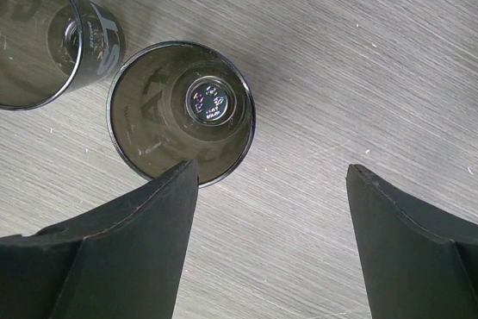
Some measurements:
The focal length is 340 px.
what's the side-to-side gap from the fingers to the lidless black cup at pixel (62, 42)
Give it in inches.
Estimate: 6.9 in to the left.
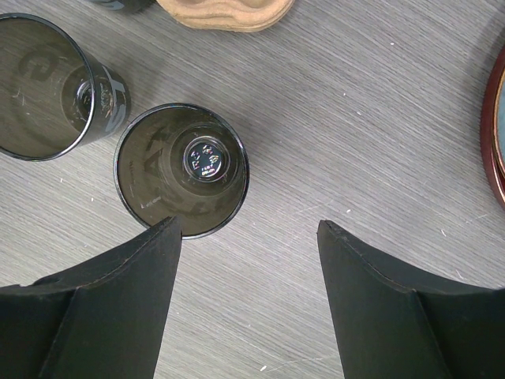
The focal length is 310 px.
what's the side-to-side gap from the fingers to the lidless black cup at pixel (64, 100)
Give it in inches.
Estimate: 6.6 in to the left.
